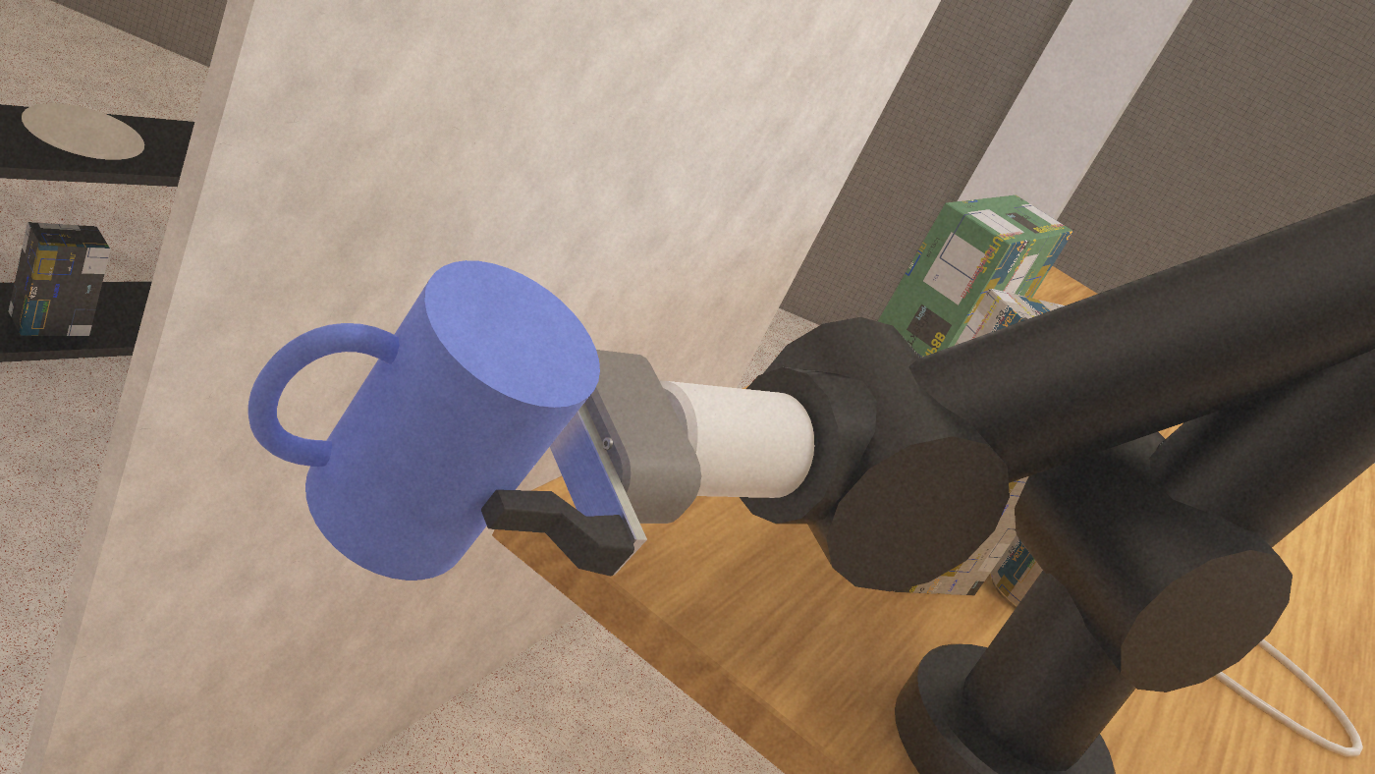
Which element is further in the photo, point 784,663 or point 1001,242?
point 1001,242

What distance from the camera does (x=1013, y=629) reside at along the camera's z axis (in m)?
0.693

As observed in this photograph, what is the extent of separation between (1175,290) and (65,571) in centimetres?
152.2

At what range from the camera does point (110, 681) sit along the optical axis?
1.051 metres

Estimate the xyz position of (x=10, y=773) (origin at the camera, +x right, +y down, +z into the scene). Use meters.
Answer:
(-0.742, 0.423, 1.407)

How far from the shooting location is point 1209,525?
2.023ft

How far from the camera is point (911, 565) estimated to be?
2.068ft

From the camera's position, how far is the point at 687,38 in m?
1.213

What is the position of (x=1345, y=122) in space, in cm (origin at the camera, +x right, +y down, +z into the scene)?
(165.1, -66.4, 322.5)

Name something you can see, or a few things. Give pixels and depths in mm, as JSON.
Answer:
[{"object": "mug", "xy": [434, 415], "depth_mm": 439}]

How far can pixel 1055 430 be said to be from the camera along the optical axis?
1.995 feet

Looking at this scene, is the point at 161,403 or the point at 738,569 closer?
the point at 738,569

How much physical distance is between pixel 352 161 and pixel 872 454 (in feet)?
1.629

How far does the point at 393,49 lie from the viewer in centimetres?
87.8

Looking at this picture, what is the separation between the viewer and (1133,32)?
9.752 feet

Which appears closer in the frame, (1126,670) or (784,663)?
(1126,670)

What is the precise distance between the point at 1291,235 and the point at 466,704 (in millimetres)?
1410

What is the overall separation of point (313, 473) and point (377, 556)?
4.1 centimetres
